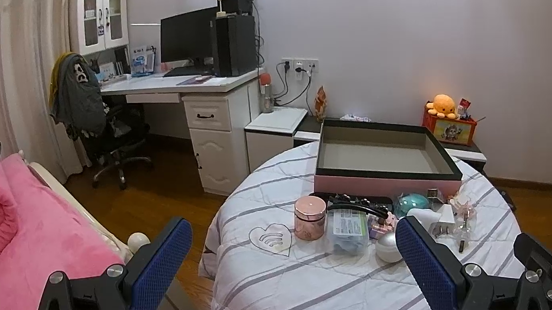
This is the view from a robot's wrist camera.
- Does the width of the rose-gold jar exceed 6.8 cm? Write 1 for yes and 0 for no.
- 0
- Which is it for the rose-gold jar to reach the pink box near (362, 159): farther from the camera, or closer to it?
- Farther.
- Image-space vertical direction of the rose-gold jar relative to the pink box near (362, 159): up or down?
- Down.
- Would the pink box near (362, 159) have to shift to the right or to the left to be centred horizontally in the shot?
- Left.
